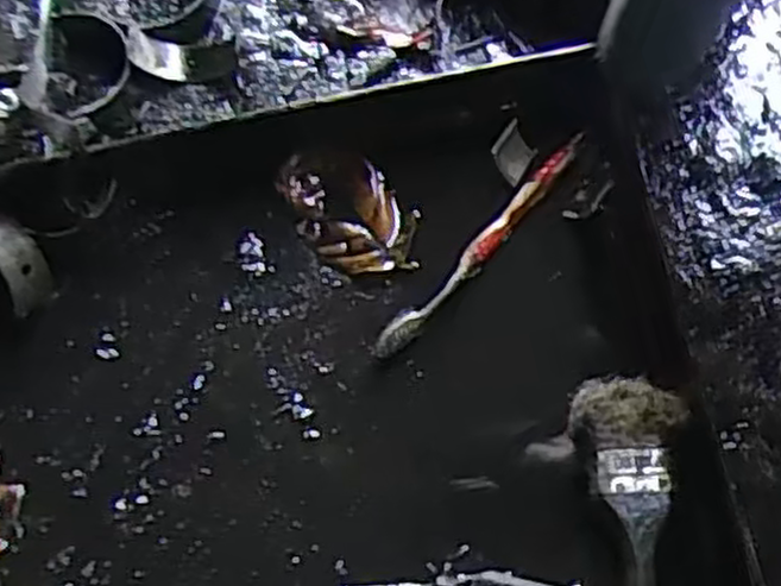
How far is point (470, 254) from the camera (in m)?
0.499
